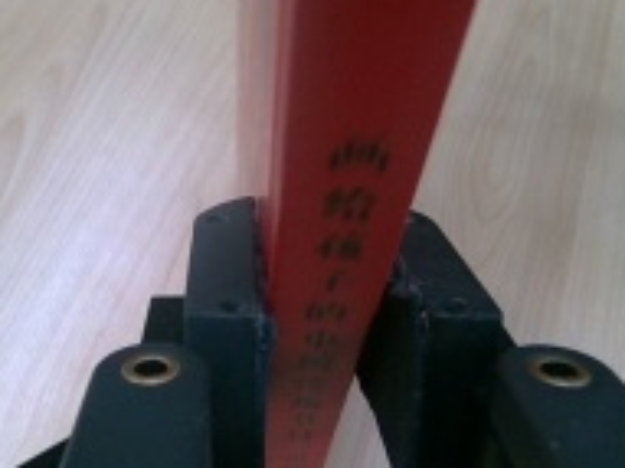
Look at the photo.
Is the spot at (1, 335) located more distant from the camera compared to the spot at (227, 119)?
No

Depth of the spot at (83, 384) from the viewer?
271 mm

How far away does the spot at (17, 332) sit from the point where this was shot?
273 mm

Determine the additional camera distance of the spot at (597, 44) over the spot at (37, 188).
147 mm

